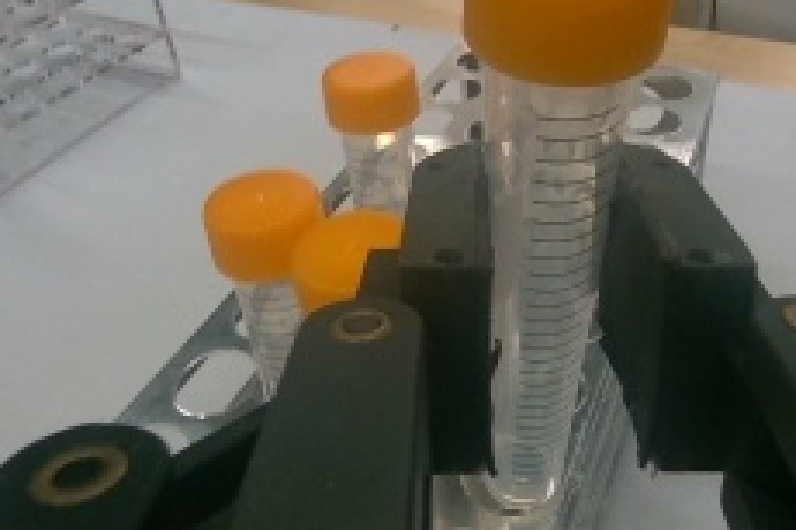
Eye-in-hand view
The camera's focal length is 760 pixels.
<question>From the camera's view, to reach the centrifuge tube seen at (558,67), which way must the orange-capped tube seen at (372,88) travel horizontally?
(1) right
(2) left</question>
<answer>1</answer>
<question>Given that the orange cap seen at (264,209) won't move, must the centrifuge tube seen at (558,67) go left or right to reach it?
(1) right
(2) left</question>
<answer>2</answer>
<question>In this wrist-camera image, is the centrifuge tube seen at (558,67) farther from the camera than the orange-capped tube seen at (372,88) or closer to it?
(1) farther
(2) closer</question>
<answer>2</answer>
